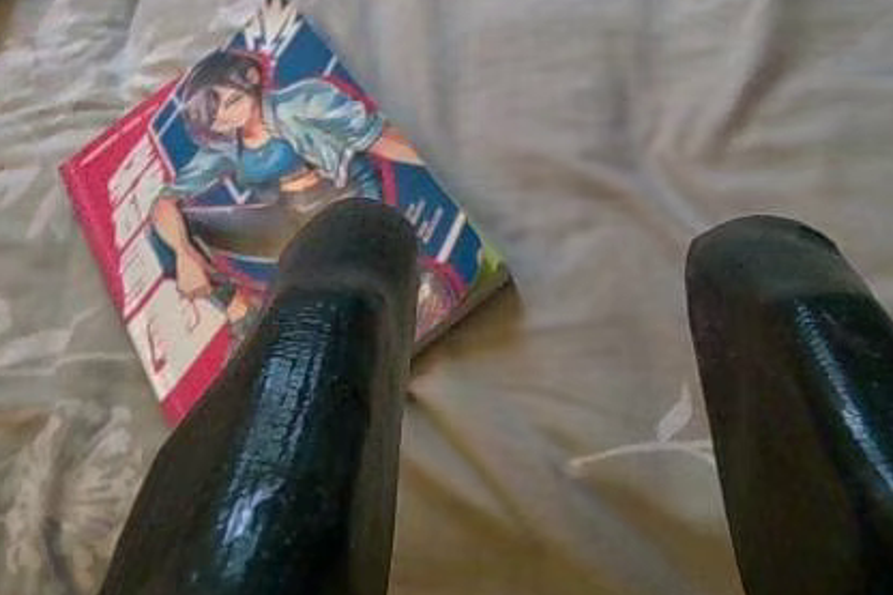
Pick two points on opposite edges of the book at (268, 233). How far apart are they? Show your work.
True size ~ 14.4 cm
Opposite edges: (134, 342), (395, 131)
Size in pixels = sqrt((395 - 134)**2 + (342 - 131)**2) = 336 px
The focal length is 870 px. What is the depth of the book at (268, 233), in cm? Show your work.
Distance = focal length * true size / size in pixels = 870 * 14.4 / 336 = 37.3 cm
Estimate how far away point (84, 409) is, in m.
0.369
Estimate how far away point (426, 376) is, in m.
0.326
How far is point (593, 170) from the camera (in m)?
0.347
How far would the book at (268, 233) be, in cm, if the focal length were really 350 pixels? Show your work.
Distance = focal length * true size / size in pixels = 350 * 14.4 / 336 = 15.0 cm
